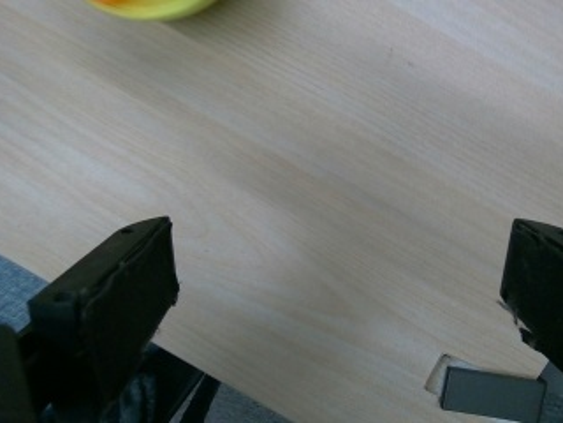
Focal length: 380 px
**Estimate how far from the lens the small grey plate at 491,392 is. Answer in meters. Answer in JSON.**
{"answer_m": 0.169}

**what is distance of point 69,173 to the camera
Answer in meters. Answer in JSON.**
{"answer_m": 0.187}

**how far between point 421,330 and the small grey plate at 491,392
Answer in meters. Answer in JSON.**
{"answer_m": 0.043}

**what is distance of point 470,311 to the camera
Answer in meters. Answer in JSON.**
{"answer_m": 0.169}

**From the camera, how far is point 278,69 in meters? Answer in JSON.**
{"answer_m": 0.169}

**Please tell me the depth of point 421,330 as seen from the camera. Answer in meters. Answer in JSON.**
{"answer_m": 0.173}

